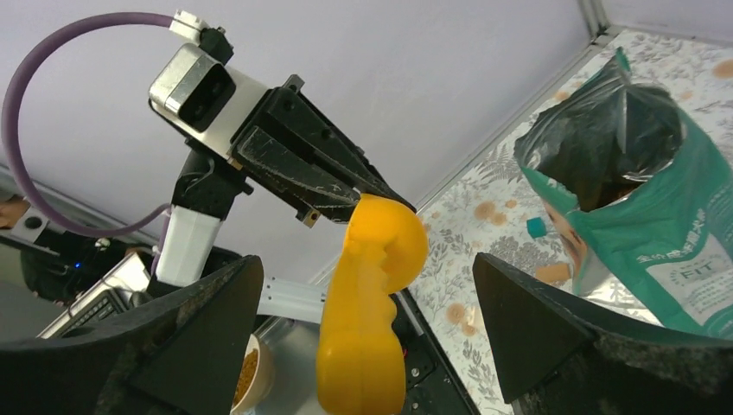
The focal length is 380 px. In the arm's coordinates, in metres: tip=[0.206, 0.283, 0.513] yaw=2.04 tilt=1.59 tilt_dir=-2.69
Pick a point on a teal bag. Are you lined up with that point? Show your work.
Teal bag: at (619, 136)
Where the gripper would land if lowered vertically: (368, 257)
Error right in the picture ≈ 0.126 m
Error up in the picture ≈ 0.191 m
Picture right, in the arm's axes = (cos(yaw), sin(yaw)) = (cos(2.04), sin(2.04)) = (-0.452, 0.892)
Picture up, in the arm's axes = (-sin(yaw), cos(yaw)) = (-0.892, -0.452)
Move = error right × picture right + error up × picture up = 0.126 × (-0.452, 0.892) + 0.191 × (-0.892, -0.452) = (-0.227, 0.026) m
Target = tip + move = (0.206, 0.283) + (-0.227, 0.026) = (-0.021, 0.309) m
Length of the move = √((-0.227)² + 0.026²) = 0.228 m
Lined up (within 0.02 m)? 0.228 ≥ 0.02, so no
